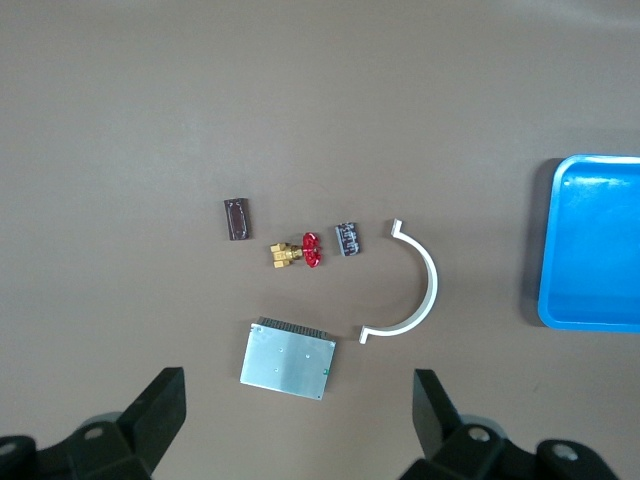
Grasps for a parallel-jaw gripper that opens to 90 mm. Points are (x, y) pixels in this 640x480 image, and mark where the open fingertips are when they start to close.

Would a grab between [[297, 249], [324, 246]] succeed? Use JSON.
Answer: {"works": true}

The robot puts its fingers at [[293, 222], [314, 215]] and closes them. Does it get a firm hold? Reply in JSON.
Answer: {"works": false, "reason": "misses"}

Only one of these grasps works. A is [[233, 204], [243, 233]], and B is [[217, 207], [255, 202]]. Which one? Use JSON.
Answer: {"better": "B", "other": "too_narrow"}

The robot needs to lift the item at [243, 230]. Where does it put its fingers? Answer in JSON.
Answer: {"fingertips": [[223, 220], [254, 217]]}

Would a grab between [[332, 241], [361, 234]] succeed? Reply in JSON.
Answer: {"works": true}

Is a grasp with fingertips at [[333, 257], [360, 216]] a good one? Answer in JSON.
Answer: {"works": true}

